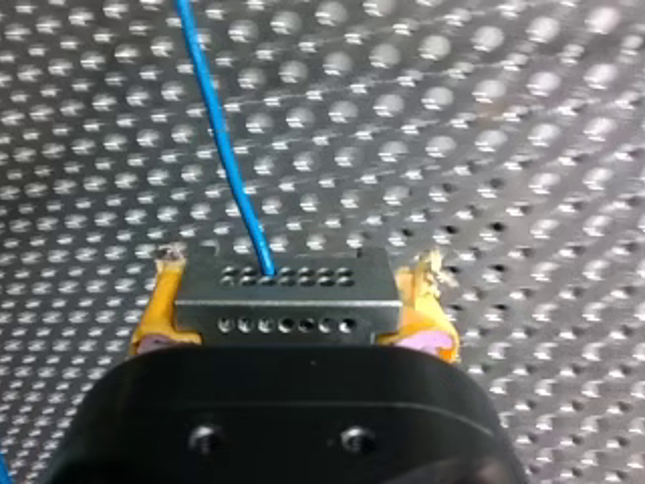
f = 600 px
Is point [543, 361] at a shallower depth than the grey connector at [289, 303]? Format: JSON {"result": false}
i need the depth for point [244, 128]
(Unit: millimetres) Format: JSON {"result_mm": 278}
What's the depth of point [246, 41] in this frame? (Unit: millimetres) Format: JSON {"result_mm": 262}
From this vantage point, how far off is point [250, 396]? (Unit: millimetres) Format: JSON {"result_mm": 80}
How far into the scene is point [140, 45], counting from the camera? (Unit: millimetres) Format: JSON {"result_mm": 276}
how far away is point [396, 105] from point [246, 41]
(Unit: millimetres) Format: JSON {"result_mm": 71}
